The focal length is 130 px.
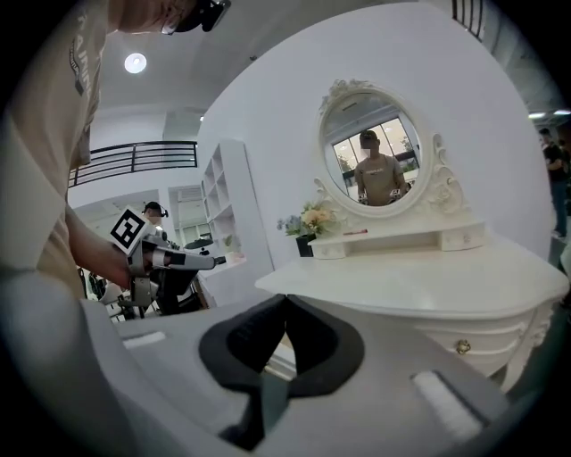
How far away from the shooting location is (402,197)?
1.505 ft

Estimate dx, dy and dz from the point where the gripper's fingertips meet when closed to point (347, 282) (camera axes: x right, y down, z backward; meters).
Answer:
(0.204, 0.124, -0.285)

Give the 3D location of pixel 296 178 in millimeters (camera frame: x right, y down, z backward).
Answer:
(73, -329, -872)

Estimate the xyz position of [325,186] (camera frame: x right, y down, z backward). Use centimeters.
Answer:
(21.1, -21.5, -69.0)

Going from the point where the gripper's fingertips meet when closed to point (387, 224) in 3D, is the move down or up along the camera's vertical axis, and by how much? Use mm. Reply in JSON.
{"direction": "up", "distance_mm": 64}

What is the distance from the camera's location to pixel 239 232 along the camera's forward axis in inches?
44.52

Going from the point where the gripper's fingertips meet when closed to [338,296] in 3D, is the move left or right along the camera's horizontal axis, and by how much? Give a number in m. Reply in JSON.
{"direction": "right", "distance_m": 0.153}

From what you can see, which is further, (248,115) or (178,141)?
(178,141)

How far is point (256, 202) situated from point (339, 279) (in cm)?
106.4

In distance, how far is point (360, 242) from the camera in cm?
55.8

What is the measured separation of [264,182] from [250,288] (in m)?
0.944

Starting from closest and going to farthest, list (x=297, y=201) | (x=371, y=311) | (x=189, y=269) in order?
1. (x=189, y=269)
2. (x=371, y=311)
3. (x=297, y=201)

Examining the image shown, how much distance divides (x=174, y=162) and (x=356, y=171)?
4.044 meters

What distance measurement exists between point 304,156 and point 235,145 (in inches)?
33.74

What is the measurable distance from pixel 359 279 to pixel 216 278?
0.980 m

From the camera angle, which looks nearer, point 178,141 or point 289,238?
point 289,238

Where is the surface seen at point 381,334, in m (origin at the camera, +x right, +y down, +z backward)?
(0.230, 0.258, -0.232)

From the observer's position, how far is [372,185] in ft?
1.830

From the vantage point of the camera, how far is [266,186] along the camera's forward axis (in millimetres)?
1126

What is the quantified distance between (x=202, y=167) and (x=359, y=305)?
335.1 centimetres

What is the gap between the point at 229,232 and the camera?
5.751 ft

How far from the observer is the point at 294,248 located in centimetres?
102.3

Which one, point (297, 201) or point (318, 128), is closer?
point (318, 128)

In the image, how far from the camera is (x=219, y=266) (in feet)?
3.732

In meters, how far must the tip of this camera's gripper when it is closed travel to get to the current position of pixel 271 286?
0.446

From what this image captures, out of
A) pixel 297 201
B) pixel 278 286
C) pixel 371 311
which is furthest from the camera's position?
pixel 297 201

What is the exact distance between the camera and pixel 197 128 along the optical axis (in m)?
3.181
